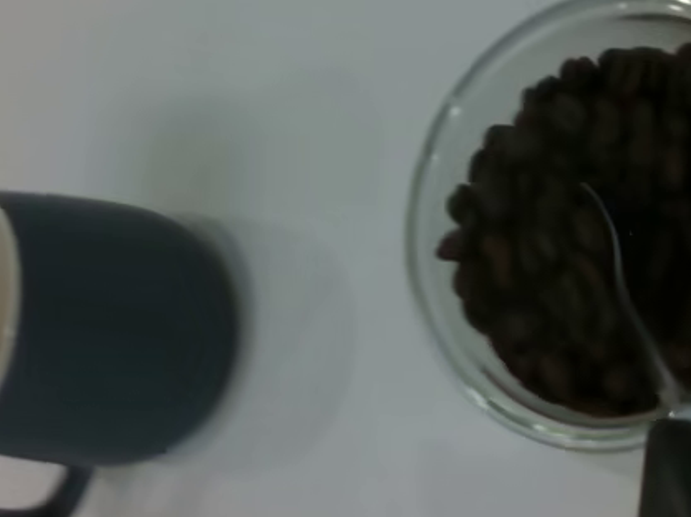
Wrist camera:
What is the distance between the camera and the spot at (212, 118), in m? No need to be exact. 0.40 m.
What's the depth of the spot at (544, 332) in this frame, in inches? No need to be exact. 8 in.
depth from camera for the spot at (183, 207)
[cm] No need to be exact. 40 cm.
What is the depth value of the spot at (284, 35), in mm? 377 mm.
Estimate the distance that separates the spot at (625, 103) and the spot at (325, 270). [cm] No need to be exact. 16 cm.
